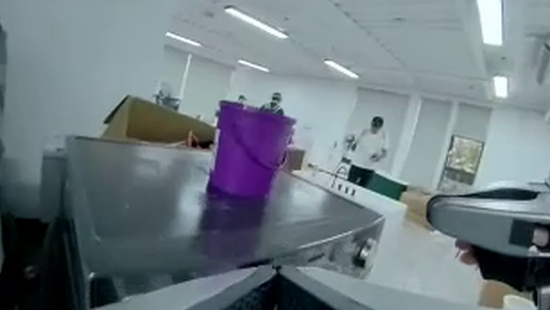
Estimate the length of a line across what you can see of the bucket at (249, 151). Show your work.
Actual span: about 12.8 cm
Edges: (217, 146), (282, 159)
Span in pixels = sqrt((282 - 217)^2 + (159 - 146)^2) = 66 px
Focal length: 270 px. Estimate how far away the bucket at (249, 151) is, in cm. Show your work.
Distance = focal length * actual span / span in pixels = 270 * 12.8 / 66 = 52.4 cm
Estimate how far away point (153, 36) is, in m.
1.51
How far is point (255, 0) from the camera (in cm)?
367.5
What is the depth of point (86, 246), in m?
0.22
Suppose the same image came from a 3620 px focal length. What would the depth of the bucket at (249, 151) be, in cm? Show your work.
Distance = focal length * actual span / span in pixels = 3620 * 12.8 / 66 = 702.1 cm
